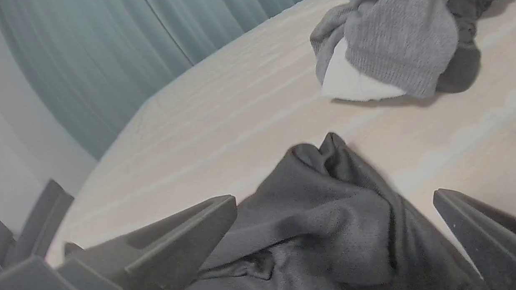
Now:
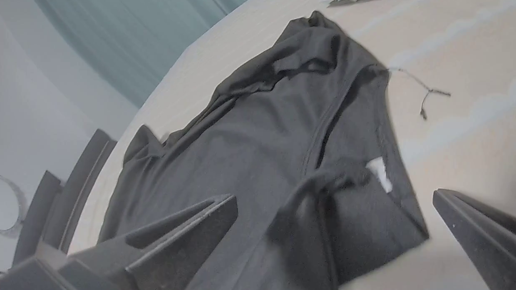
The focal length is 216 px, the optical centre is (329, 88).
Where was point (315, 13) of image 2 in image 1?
[330, 139]
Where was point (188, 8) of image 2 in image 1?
[151, 54]
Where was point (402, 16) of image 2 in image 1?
[481, 156]
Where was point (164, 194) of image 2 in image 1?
out of view
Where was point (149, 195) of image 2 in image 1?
out of view
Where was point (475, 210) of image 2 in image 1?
on the gripper
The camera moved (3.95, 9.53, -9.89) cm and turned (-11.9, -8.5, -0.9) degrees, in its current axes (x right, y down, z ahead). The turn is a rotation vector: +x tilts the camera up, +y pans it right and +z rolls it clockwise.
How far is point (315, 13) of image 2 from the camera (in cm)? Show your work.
In image 1: (330, 139)
Lens distortion: small
With the camera's turn undone = (330, 139) rotated by (11.9, 8.5, 0.9) degrees = (362, 94)
Shift in y = 94 - 13 = 81 px
Pixels from centre = 94 - 88 = 6 px
Depth = (focal length * move down - pixels from centre * move ahead) / shift = (216 * 9.53 - 6 * (-9.89)) / 81 = (2058.48 - (-59.34)) / 81 = 2117.82 / 81 = 26.1 cm
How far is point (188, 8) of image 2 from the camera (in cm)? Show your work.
In image 1: (151, 54)
Lens distortion: too large to triangulate
Estimated depth ≈ 136.2 cm
